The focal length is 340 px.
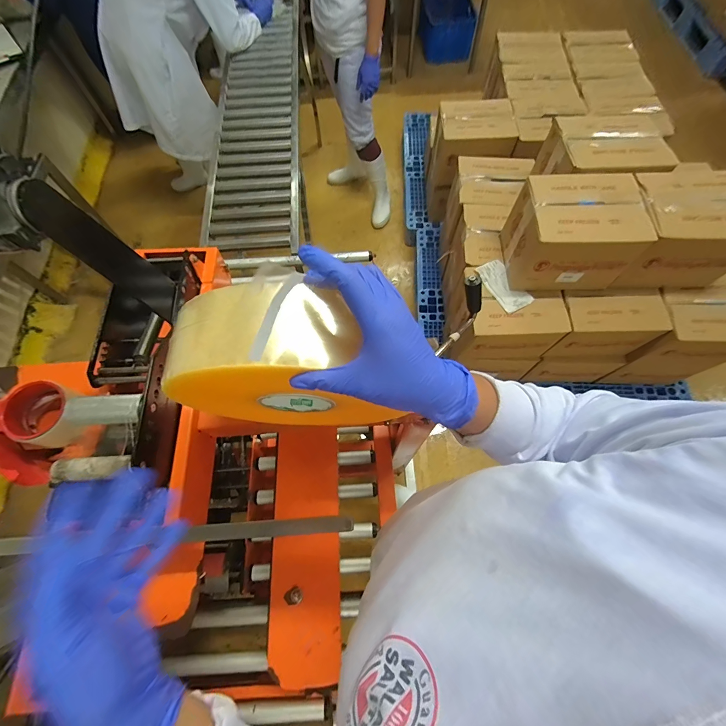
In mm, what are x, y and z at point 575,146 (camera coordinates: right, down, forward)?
(667, -677, 1070)

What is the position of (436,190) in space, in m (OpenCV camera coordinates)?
(0.382, -0.900, 1.780)

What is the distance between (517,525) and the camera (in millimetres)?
219

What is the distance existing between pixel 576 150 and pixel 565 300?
46.5 cm

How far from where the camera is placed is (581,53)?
163.3 cm

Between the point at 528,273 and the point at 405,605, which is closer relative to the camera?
the point at 405,605

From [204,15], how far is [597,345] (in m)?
1.938

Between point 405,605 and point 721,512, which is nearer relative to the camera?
point 721,512

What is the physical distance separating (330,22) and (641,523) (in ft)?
6.387

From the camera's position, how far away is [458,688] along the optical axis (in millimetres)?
176

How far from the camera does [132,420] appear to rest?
41.5 cm

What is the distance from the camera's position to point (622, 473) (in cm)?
21.0

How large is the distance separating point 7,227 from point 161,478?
32.1cm

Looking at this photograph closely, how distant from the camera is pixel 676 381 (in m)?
1.499

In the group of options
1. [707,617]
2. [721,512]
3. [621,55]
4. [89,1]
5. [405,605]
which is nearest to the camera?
[707,617]

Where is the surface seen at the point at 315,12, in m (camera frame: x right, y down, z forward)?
(-0.201, -1.481, 1.446)

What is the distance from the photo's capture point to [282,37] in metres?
1.470

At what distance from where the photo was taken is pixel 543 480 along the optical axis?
23.4 centimetres

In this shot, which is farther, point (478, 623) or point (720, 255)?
point (720, 255)

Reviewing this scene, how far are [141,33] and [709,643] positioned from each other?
1960 mm

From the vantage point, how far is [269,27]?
1.470 meters

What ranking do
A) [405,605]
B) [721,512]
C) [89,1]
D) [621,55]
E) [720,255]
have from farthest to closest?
[621,55]
[89,1]
[720,255]
[405,605]
[721,512]

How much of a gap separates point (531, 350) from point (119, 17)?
6.312ft
